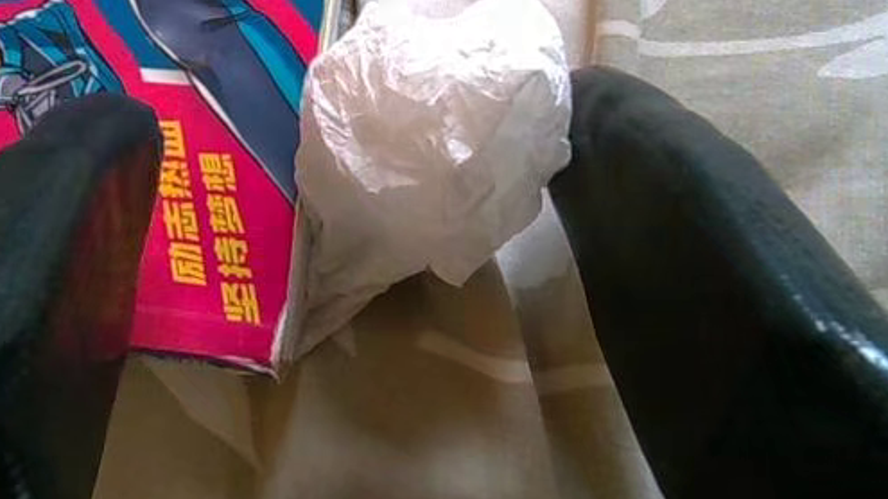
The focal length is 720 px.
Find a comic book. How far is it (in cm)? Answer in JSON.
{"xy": [61, 2], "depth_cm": 13.2}
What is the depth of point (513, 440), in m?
0.109
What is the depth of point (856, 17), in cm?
12.1
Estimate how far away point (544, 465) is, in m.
0.108
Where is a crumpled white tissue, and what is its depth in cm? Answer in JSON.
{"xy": [436, 137], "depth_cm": 8.6}
